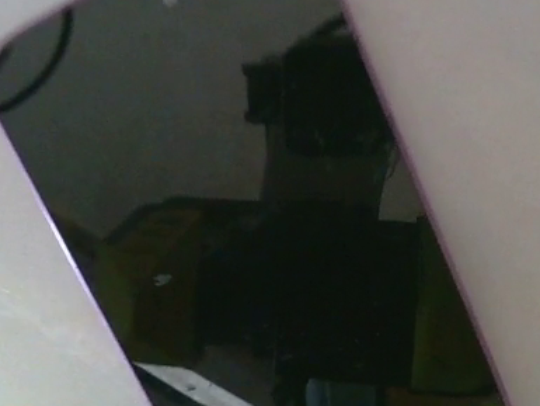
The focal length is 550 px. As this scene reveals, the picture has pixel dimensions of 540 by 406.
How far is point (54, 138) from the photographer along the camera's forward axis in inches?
4.30

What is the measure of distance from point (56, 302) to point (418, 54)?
95 mm

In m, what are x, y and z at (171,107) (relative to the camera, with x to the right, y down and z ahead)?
(-0.019, -0.018, 0.107)

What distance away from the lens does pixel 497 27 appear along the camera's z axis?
0.360 ft

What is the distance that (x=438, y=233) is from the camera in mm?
109

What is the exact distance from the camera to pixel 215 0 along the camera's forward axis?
103 mm

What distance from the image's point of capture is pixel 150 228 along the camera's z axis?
0.111 m

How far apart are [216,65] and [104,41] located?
22 mm

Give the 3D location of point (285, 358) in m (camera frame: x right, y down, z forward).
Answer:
(0.003, 0.033, 0.115)

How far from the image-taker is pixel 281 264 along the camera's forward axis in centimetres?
11.2

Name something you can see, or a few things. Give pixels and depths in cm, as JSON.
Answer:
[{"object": "purple-edged phone", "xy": [253, 226], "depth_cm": 11.0}]

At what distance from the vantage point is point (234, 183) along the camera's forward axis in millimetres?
109

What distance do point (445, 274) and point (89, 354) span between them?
3.22 inches

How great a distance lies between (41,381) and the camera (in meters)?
0.128
